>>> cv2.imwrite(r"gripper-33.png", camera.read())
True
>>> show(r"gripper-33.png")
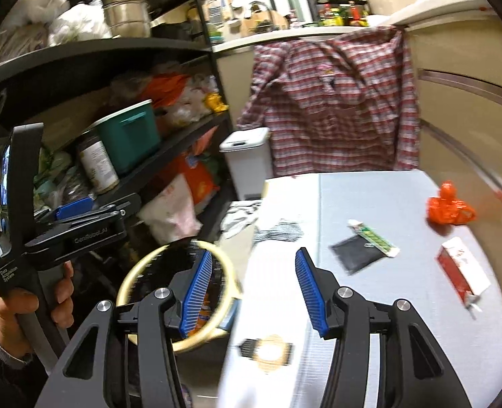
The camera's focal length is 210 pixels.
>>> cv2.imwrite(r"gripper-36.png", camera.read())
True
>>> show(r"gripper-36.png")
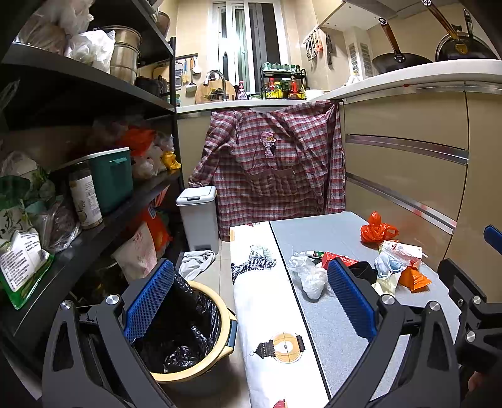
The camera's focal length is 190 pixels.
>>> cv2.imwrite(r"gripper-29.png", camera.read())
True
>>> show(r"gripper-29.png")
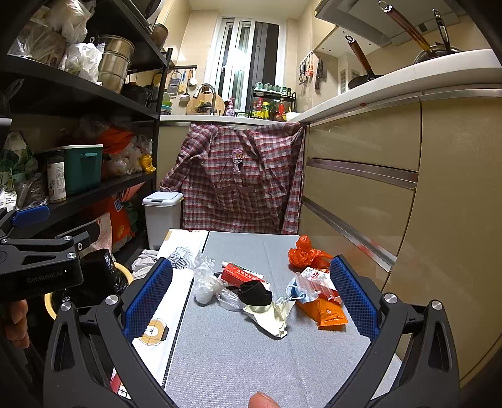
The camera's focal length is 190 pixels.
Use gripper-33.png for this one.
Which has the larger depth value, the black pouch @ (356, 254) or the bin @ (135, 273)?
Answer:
the bin
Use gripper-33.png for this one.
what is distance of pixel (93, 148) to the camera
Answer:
about 34.7 cm
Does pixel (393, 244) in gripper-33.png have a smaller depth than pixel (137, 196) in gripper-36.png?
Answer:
yes
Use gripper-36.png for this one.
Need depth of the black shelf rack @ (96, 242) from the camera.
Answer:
about 30.0 cm
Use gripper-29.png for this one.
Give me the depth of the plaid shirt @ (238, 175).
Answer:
about 110.7 cm
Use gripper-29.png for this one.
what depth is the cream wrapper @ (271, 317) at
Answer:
about 31.0 cm
